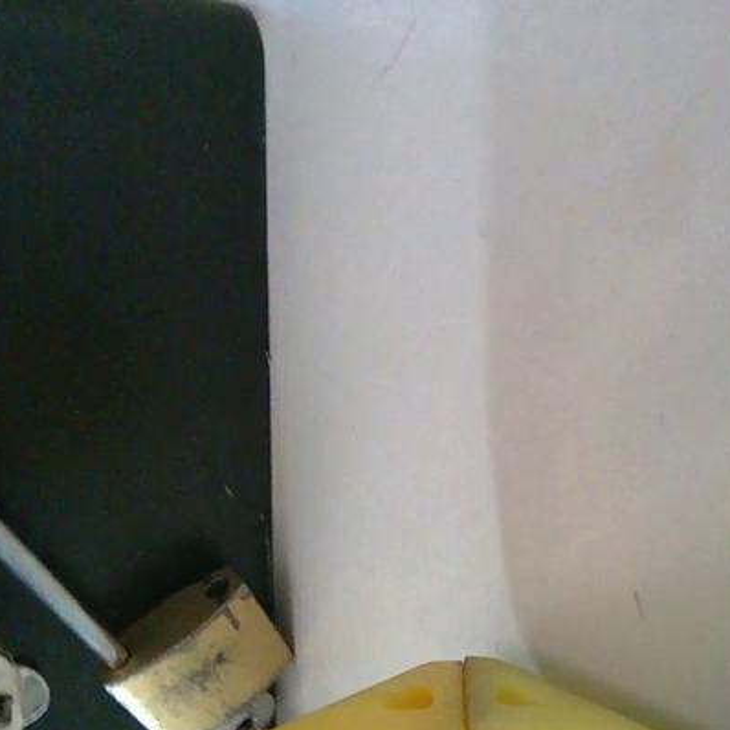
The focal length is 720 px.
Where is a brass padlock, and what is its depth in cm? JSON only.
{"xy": [210, 650], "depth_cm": 13.3}
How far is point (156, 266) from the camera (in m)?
0.12
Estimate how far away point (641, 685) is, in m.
0.08
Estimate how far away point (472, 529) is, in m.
0.10
